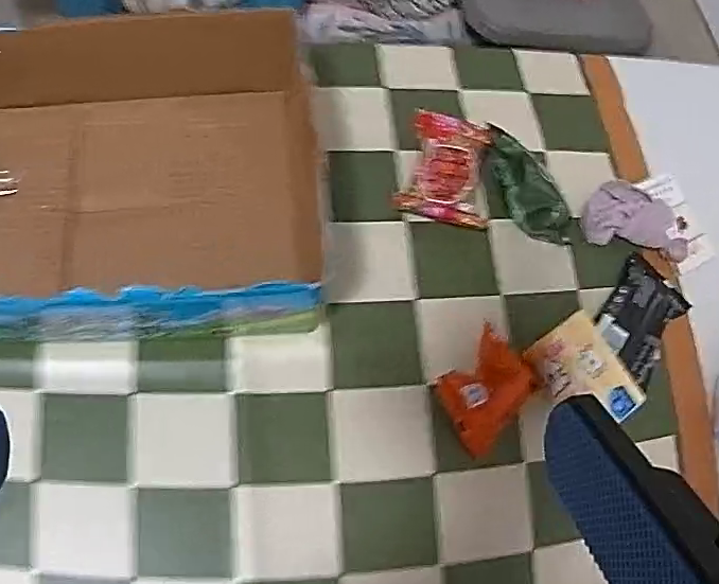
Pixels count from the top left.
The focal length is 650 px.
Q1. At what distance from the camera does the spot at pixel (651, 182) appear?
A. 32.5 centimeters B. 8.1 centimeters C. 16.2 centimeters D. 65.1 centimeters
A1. D

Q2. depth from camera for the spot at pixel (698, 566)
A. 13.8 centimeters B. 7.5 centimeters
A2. B

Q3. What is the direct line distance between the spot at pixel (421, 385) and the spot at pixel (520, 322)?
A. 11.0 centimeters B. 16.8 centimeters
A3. A

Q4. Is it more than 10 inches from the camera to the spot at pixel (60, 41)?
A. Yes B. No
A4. A

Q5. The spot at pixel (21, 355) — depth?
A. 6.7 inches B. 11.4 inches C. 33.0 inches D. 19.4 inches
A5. D

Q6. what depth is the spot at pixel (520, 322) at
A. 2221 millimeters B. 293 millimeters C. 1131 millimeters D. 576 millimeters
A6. D

